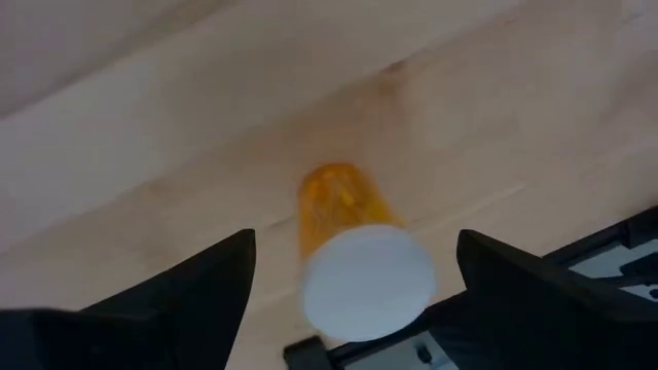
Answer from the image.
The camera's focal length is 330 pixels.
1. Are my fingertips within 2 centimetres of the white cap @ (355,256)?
Yes
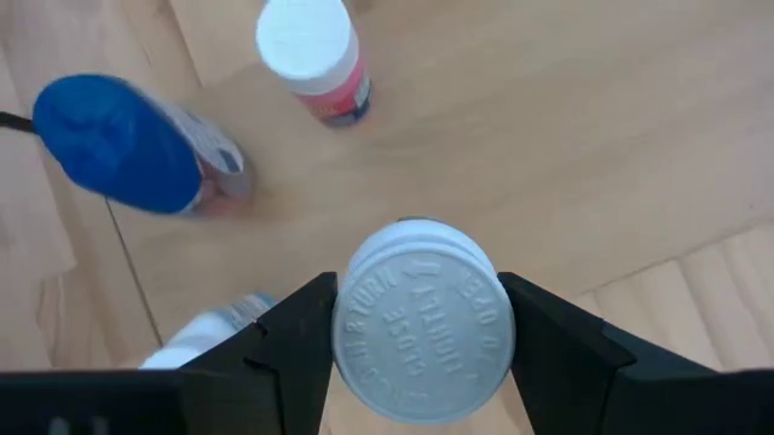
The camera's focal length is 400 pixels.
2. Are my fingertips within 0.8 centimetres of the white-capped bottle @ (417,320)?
No
